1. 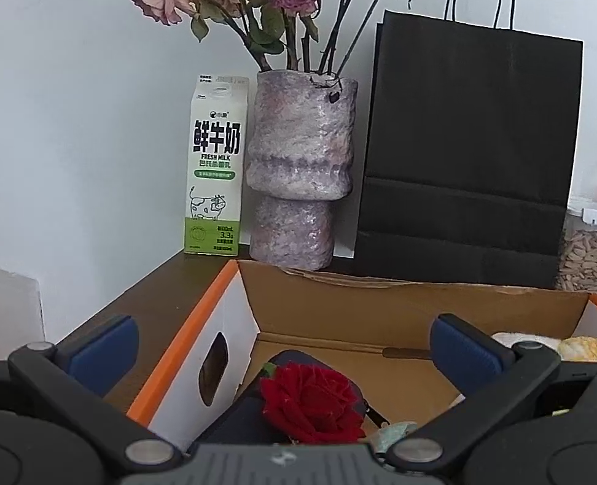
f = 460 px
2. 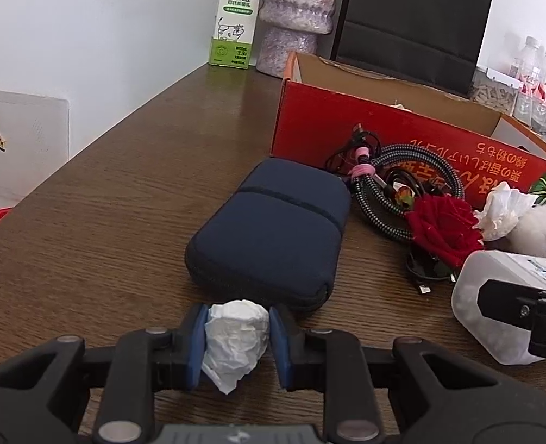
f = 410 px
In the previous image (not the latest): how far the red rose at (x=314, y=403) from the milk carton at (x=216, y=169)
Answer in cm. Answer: around 40.5 centimetres
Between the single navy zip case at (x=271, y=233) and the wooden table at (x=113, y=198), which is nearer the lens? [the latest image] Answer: the single navy zip case
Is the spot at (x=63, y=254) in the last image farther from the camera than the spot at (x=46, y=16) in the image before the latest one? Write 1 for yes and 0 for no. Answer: 0
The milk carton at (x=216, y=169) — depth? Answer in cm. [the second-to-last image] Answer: around 56.0 centimetres
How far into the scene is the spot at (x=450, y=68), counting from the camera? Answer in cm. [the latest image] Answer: around 63.5 centimetres
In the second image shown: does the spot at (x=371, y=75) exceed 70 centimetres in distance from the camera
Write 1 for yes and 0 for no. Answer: 0
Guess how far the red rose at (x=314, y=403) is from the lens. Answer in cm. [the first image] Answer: around 20.8 centimetres
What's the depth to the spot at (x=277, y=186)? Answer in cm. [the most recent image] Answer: around 24.2 centimetres
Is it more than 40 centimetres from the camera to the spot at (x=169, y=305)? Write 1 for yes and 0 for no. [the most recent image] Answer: 0
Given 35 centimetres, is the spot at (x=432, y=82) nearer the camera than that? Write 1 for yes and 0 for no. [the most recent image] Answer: 0
